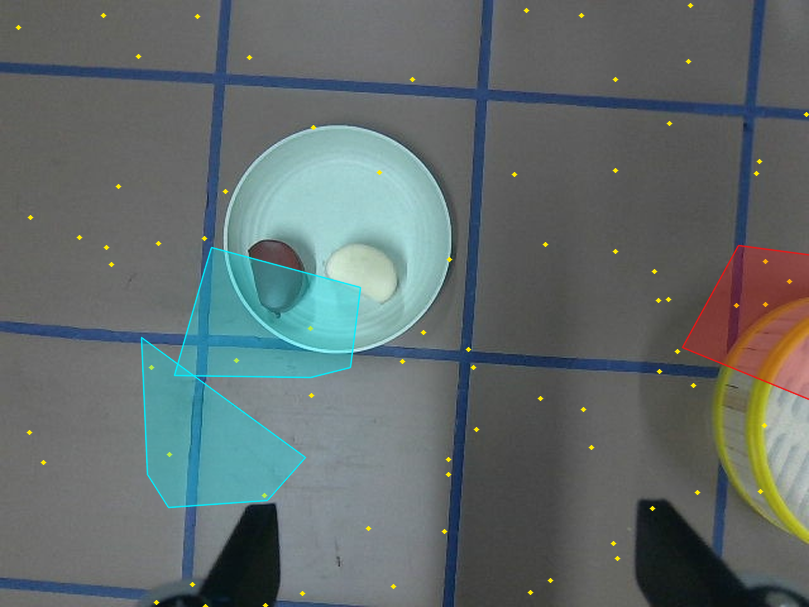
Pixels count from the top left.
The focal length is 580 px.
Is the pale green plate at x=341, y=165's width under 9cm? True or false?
False.

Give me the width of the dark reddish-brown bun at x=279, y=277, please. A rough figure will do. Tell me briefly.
4cm

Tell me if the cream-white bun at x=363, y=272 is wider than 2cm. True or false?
True.

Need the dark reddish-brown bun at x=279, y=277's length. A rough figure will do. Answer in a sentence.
That's around 6cm.

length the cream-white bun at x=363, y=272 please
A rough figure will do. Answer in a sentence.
I'd put the cream-white bun at x=363, y=272 at 6cm.

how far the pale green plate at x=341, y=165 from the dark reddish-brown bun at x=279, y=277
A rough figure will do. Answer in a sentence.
It comes to 12cm.

